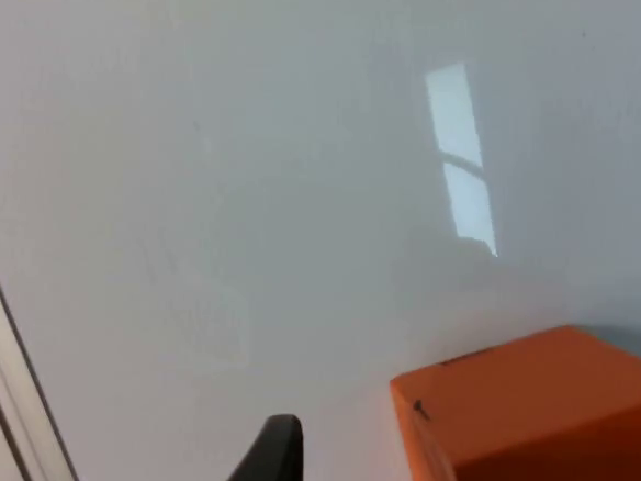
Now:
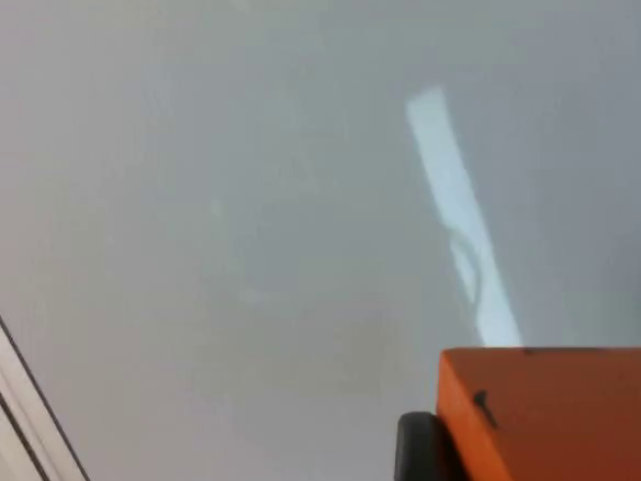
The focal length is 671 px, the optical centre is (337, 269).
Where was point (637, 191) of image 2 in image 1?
out of view
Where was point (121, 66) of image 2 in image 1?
out of view
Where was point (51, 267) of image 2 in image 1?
[54, 193]
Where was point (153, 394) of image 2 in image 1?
[159, 361]
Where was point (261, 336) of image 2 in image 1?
[296, 310]
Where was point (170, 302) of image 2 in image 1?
[194, 255]
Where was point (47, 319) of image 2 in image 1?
[42, 255]
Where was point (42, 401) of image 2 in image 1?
[24, 353]
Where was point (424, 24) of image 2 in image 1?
out of view
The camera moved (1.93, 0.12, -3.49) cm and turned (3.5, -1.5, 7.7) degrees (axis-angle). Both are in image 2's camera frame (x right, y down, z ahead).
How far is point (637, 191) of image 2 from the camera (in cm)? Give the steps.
Same point in image 1: out of view, so can't triangulate
Depth ≈ 21.7 cm
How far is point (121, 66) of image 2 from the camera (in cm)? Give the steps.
Same point in image 1: out of view, so can't triangulate
Depth ≈ 18.3 cm
